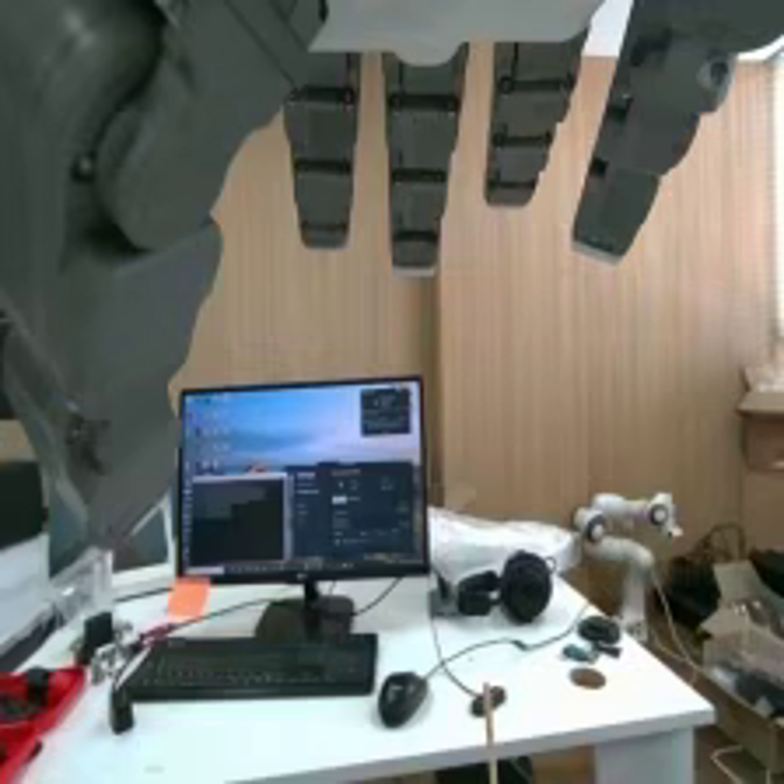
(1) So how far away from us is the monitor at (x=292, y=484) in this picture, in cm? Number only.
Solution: 102.7
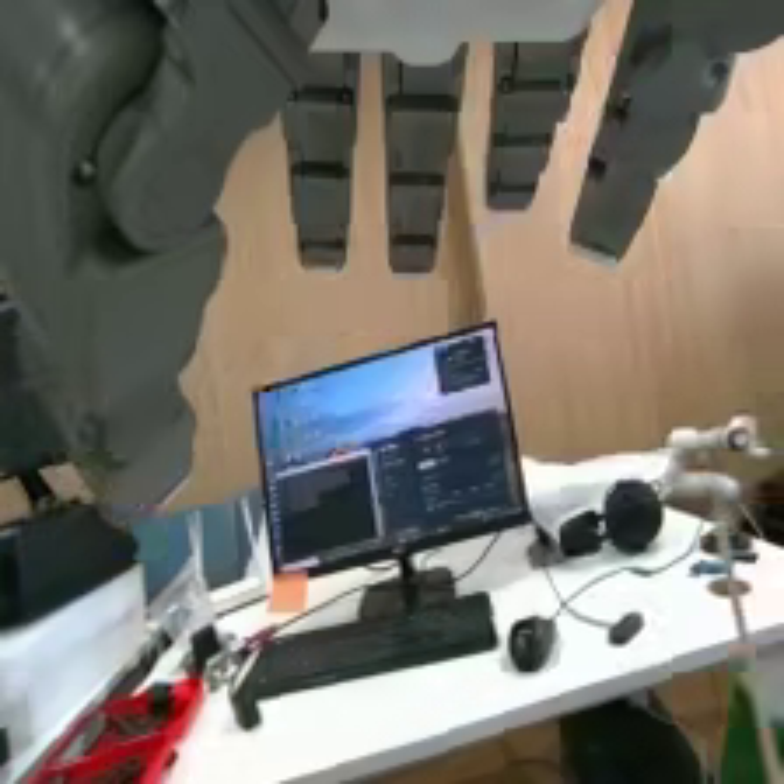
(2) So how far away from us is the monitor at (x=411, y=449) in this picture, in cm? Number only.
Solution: 99.3
